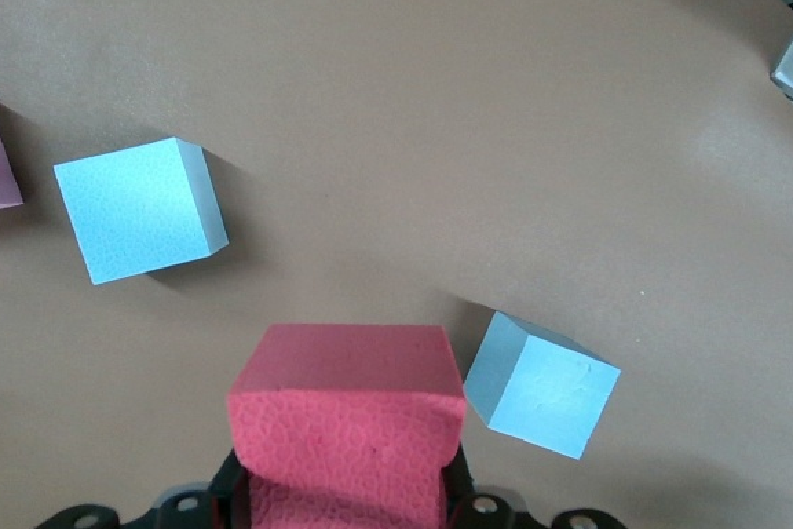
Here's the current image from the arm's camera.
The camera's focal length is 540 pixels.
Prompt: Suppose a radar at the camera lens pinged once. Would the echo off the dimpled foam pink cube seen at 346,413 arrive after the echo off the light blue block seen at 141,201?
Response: no

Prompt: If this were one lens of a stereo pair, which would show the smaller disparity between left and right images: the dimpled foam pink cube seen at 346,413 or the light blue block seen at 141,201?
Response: the light blue block

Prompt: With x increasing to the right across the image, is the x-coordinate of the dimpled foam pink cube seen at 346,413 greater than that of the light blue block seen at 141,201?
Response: yes

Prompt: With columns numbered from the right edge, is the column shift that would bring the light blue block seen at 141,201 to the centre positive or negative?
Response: negative

